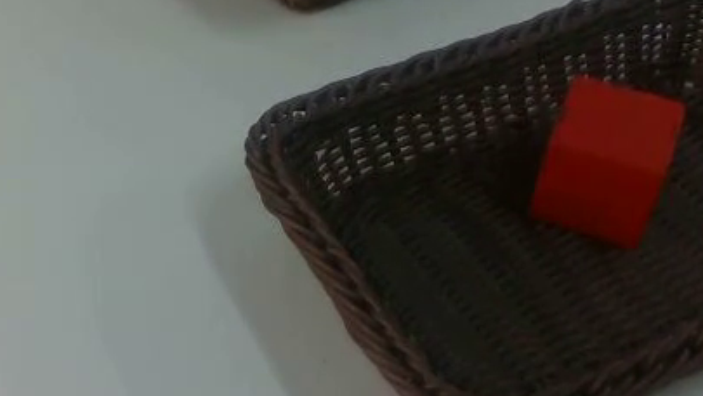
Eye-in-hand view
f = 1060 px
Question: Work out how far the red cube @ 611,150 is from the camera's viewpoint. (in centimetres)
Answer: 46.4 centimetres

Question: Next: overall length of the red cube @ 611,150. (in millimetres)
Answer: 69 millimetres

